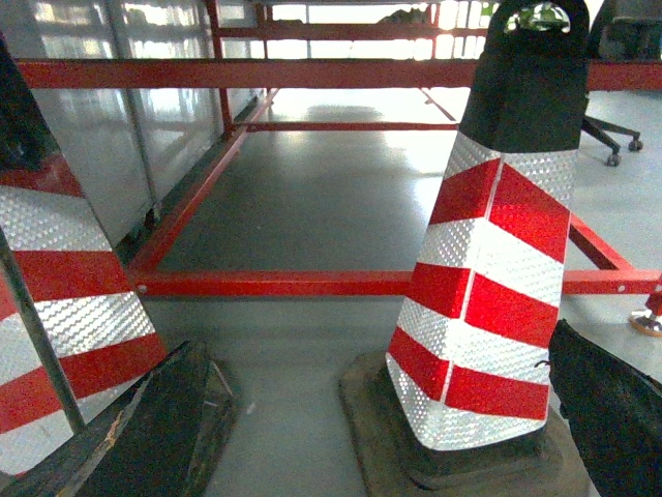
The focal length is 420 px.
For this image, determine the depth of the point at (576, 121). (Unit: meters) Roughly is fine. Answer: 0.42
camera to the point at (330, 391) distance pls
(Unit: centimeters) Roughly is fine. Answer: 76
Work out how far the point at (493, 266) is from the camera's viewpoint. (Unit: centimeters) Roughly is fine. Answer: 47
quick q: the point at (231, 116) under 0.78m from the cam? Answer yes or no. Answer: no
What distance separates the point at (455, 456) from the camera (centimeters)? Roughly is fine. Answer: 59
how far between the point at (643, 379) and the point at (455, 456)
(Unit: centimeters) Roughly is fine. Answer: 58
